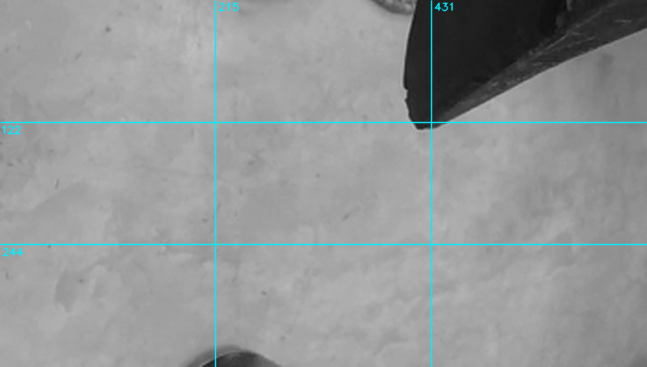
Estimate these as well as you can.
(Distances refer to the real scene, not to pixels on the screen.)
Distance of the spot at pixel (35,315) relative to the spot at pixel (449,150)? 0.262 metres
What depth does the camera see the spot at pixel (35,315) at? 0.347 metres
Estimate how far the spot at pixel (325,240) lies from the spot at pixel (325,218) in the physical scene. 0.013 metres
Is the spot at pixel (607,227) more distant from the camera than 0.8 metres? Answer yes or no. no
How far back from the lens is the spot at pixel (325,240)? 0.447 metres
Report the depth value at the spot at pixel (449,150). 0.491 metres
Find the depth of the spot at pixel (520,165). 0.532 metres
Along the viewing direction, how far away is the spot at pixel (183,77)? 0.370 metres
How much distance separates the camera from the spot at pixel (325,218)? 0.443 metres
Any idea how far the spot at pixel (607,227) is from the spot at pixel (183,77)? 0.359 metres
